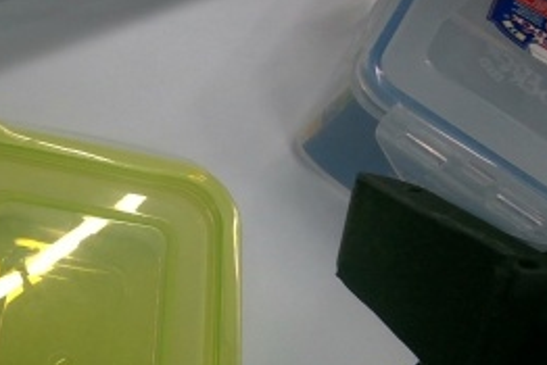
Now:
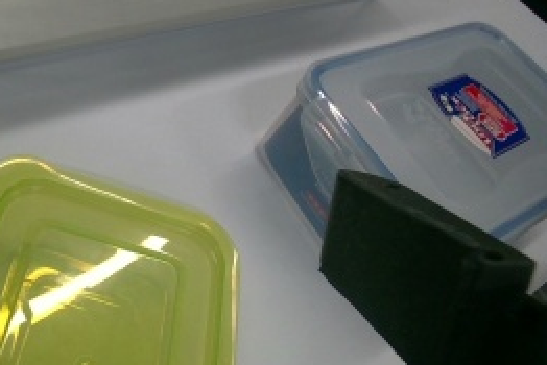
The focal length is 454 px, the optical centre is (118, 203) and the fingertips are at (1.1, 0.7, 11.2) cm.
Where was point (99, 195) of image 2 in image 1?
[65, 154]
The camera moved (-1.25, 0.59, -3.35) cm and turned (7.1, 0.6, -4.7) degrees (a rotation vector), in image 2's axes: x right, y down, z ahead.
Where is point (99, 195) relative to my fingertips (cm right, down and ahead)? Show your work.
Match in image 1: (65, 154)
Lens distortion: small
With the camera's turn undone = (65, 154) rotated by (-7.1, -0.6, 4.7) degrees = (62, 206)
Disparity in x = 62 − 99 = -37 px
Pixels from centre = 62 − 118 = -56 px
Depth = (focal length × move right − pixels from centre × move ahead) / disparity = (454 × (-1.25) − (-56) × (-3.35)) / (-37) = (-567.5 − 187.6) / (-37) = -755.1 / (-37) = 20.4 cm
Right of the camera = (x − centre x) × depth / focal length = (99 − 118) × 20.4 / 454 = -0.9 cm
Down from the camera = (y − centre y) × depth / focal length = (195 − 203) × 20.4 / 454 = -0.4 cm
Offset = (right, down, depth) − fingertips = (-0.9, -0.4, 20.4) − (1.1, 0.7, 11.2) = (-2.0, -1.1, 9.2) cm
Is that point where the fingertips would close? no
